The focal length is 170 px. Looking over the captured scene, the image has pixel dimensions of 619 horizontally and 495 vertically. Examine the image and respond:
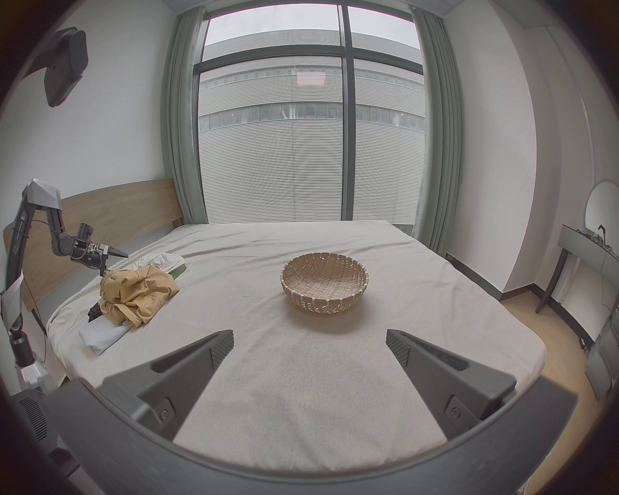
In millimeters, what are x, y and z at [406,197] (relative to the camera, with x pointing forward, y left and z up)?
(1404, -918, 476)

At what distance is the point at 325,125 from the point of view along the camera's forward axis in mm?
1290

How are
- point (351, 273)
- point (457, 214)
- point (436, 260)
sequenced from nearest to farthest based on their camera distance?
point (351, 273) → point (436, 260) → point (457, 214)

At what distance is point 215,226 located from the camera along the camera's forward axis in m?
1.336

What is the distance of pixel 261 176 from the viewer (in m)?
1.435

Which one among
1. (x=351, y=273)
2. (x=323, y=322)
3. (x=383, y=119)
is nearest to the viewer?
(x=323, y=322)

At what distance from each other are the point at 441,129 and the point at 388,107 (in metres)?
0.516

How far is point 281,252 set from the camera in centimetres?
84.6

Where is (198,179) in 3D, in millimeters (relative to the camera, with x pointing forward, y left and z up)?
(1303, 1019, 629)

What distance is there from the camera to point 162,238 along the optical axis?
1.070 m

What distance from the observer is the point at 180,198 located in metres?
1.317

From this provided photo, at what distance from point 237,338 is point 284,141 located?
151.1cm

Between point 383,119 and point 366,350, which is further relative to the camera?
point 383,119

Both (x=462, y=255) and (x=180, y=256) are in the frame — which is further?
(x=462, y=255)

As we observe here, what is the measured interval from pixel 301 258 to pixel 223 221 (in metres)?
1.280

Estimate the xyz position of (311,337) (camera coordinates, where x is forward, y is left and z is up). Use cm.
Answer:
(38.3, -0.6, -22.1)

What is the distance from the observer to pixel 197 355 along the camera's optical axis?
0.058 m

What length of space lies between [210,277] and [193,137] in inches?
56.69

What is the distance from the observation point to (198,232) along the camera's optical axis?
3.863 feet

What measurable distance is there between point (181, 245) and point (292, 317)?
3.185ft

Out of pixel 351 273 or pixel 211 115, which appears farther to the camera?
pixel 211 115

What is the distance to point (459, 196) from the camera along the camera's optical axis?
4.023ft

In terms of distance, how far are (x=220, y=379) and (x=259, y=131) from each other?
168.2cm
